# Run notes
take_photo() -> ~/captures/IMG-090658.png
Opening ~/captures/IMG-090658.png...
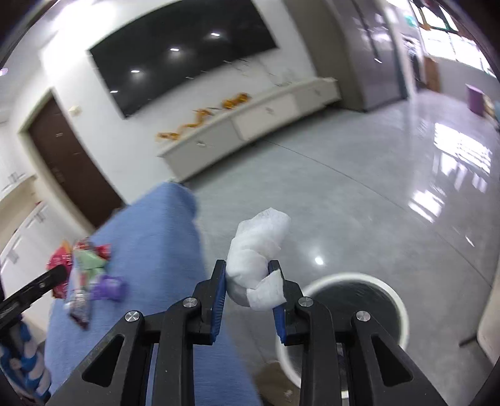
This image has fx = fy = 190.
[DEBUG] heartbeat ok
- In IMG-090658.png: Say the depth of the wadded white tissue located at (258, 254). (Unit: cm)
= 11.5
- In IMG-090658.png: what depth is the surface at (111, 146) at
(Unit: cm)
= 131.3
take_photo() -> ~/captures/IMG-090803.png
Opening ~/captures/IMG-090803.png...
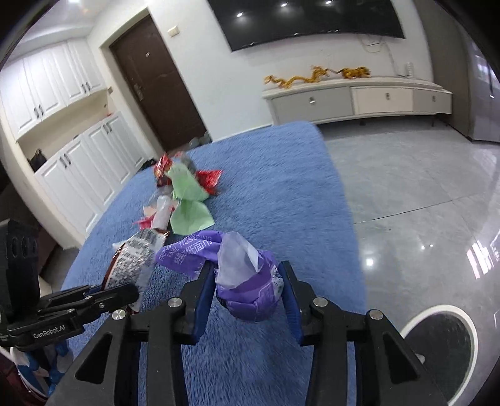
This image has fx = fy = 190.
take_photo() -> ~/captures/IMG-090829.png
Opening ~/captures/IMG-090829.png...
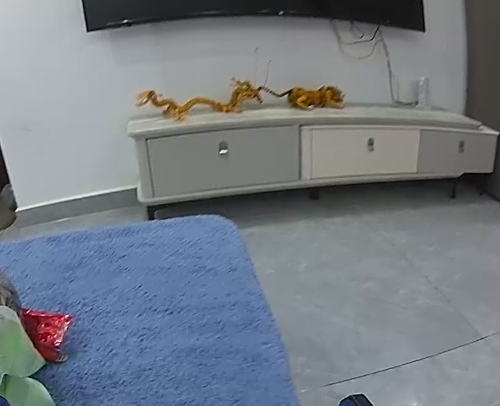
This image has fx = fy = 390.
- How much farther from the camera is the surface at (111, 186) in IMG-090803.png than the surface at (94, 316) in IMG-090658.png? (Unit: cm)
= 143.6
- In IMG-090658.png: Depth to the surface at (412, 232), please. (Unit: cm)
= 56.4
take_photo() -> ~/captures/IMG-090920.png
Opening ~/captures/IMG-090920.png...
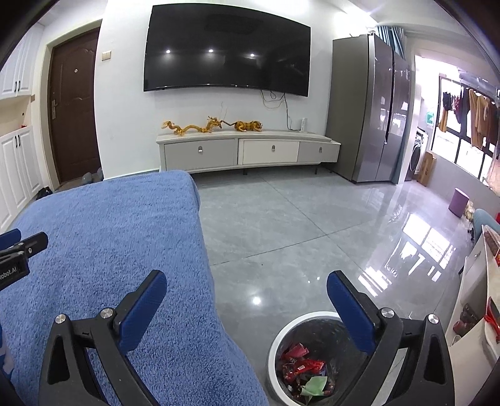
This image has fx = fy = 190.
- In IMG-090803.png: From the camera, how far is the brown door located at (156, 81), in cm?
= 169.2
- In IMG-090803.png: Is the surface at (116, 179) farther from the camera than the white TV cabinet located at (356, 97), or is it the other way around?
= surface at (116, 179)
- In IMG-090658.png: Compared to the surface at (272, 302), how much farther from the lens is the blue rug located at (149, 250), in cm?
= 21.5
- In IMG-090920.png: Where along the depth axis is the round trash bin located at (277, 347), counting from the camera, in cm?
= 31.7
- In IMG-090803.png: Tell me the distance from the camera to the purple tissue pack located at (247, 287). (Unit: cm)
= 9.2
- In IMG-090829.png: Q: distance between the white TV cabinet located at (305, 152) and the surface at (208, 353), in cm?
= 134.9
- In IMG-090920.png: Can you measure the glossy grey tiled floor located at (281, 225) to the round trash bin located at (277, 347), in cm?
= 86.4
